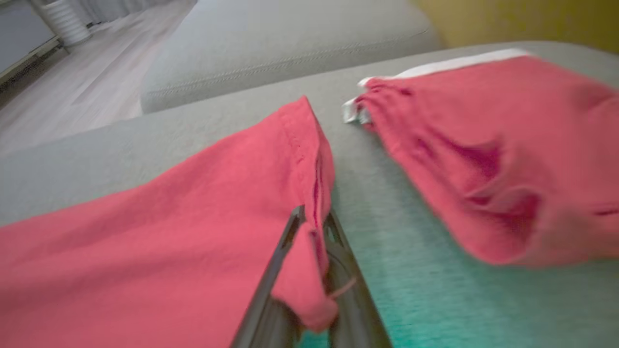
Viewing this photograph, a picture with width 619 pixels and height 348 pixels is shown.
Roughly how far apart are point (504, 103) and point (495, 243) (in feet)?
0.28

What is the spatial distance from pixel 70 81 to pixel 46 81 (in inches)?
13.68

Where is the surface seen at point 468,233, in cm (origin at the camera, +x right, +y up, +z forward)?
(5.6, -1.4, 8.4)

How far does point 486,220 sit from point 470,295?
1.37 inches

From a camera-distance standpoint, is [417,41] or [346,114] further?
[417,41]

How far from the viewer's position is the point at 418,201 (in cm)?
12.5

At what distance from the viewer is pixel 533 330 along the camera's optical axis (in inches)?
3.37

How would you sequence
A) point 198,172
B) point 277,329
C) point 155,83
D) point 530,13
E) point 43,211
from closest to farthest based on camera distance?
point 277,329 → point 198,172 → point 43,211 → point 530,13 → point 155,83

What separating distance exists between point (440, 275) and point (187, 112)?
0.842ft

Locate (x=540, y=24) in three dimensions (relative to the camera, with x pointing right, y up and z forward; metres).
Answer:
(0.325, 0.238, 0.312)

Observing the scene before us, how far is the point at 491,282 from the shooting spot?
0.10 m

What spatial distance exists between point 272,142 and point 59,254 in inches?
4.94

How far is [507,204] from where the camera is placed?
0.08 meters

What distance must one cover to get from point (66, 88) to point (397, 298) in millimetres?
2240

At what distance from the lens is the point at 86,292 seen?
0.10 meters

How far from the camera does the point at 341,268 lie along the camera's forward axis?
0.227 ft

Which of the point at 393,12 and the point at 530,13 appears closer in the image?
the point at 530,13

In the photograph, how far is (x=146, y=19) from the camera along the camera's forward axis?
2.30 meters

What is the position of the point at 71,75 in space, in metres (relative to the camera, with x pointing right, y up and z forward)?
(-1.704, 0.841, 1.610)

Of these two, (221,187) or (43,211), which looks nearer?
(221,187)

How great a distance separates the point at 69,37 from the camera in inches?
84.02

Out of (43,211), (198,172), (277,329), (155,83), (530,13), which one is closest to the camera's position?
(277,329)

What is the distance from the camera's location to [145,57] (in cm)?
154.2
